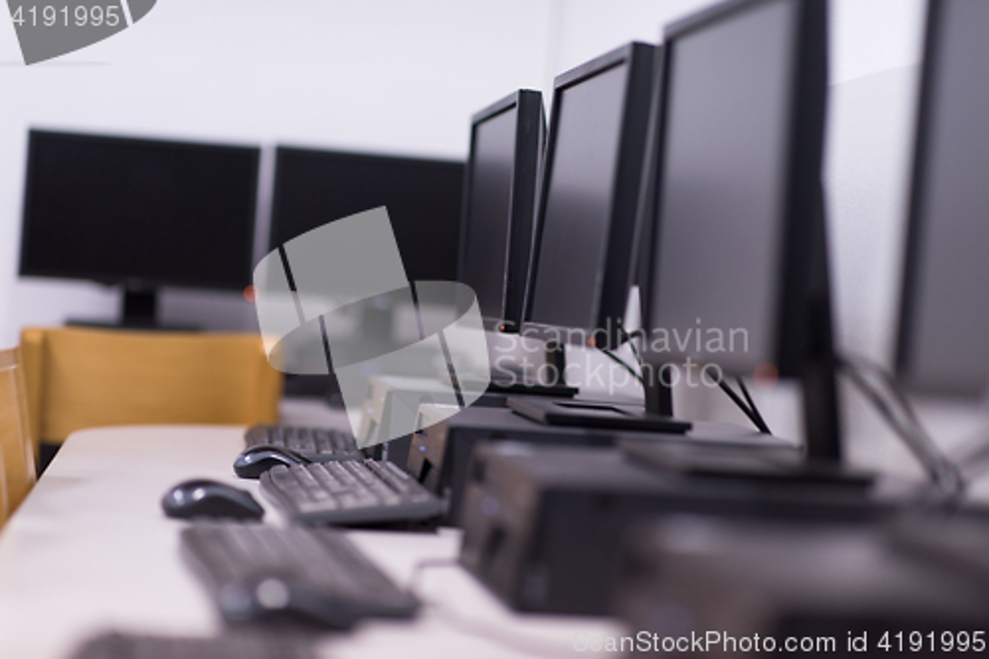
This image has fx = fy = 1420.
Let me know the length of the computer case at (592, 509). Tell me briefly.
Maybe 0.37 m.
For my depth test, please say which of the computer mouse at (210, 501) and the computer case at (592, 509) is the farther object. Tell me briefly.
Probably the computer mouse.
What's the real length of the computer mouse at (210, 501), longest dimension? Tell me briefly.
0.11 m, roughly.
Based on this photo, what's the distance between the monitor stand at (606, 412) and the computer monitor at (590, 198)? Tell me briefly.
Roughly 0.25 m.
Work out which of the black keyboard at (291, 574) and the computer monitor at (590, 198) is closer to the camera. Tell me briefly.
The black keyboard.
